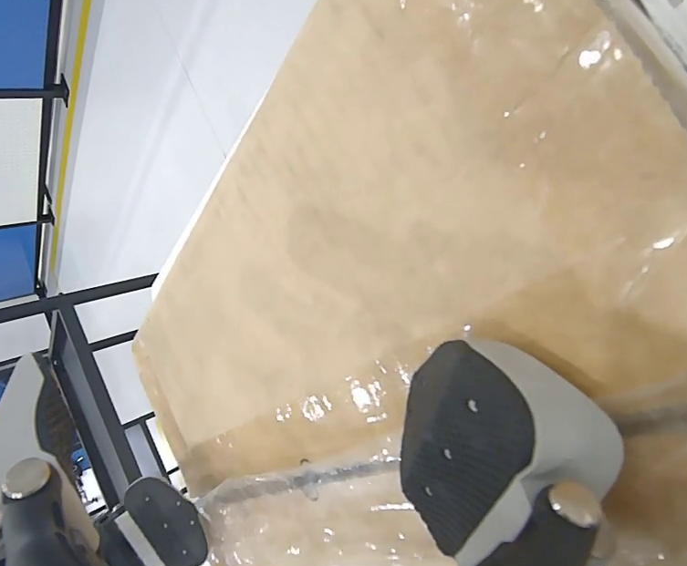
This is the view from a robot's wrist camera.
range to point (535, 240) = 0.089 metres
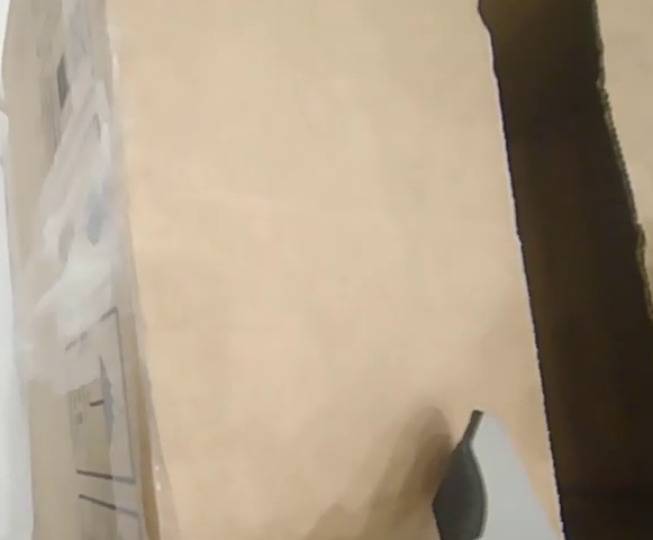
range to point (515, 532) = 0.093 metres
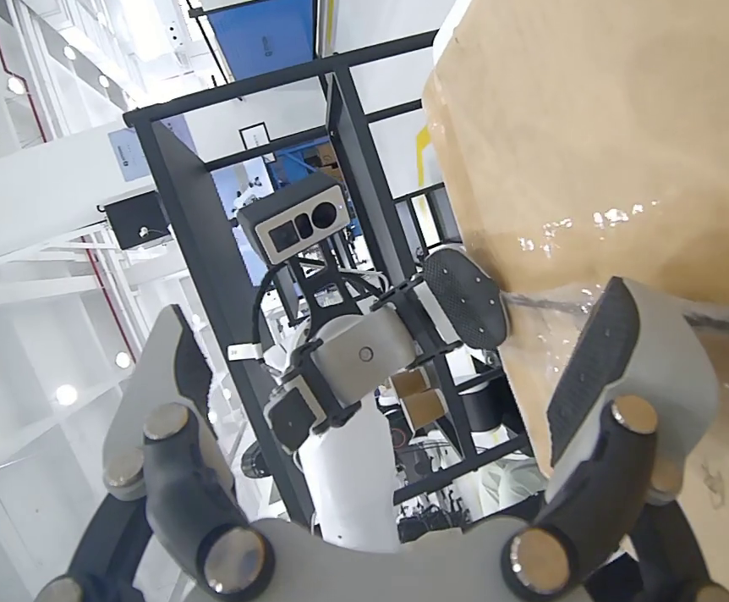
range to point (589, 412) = 0.077 metres
